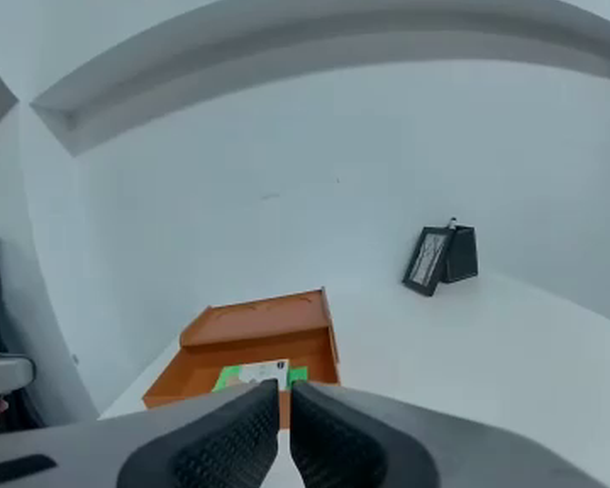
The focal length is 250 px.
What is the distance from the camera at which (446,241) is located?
571 mm

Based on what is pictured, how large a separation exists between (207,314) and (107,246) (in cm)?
50.0

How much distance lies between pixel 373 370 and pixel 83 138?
1.037 metres

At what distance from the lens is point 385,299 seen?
0.603 metres

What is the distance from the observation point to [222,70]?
631mm

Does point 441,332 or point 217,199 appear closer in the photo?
point 441,332

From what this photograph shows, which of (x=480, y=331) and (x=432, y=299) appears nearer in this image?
(x=480, y=331)

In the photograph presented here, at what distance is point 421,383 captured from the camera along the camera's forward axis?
0.298 meters

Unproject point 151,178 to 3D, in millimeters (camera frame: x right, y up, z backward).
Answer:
(-446, 196, -664)

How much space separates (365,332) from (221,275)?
0.427 metres

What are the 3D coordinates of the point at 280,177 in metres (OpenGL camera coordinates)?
(-0.063, 0.177, -0.664)

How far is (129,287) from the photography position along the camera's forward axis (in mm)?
702

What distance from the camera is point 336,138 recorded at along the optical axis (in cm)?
65.4

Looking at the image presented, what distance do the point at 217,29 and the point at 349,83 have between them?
388 mm

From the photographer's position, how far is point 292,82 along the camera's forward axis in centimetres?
63.8

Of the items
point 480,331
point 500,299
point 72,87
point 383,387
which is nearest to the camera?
point 383,387

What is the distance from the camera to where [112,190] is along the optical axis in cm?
66.7

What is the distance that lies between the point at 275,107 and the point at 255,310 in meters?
0.527

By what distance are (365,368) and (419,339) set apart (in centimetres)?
11.5

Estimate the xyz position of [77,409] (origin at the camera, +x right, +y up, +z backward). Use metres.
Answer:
(-0.714, -0.527, -0.540)

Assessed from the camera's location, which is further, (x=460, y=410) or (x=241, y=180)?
(x=241, y=180)

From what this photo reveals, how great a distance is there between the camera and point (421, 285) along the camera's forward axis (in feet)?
1.931

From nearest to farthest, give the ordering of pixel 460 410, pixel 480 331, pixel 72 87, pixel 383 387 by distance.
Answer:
pixel 460 410, pixel 383 387, pixel 480 331, pixel 72 87
